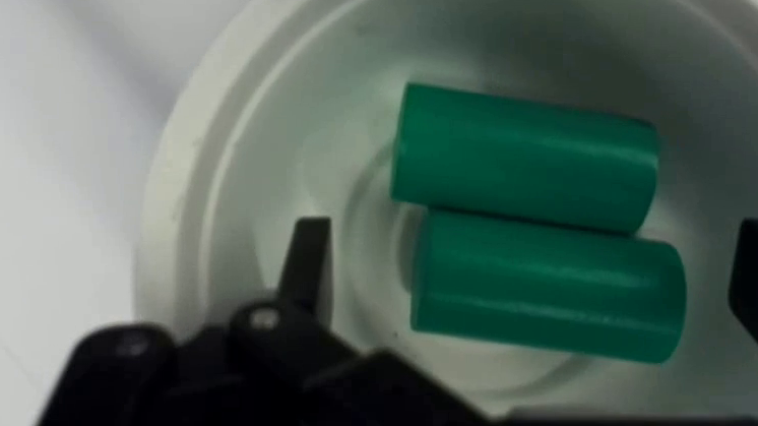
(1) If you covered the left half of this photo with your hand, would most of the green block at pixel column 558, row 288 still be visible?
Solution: yes
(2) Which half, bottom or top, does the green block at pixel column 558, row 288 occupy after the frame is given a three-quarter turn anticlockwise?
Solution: bottom
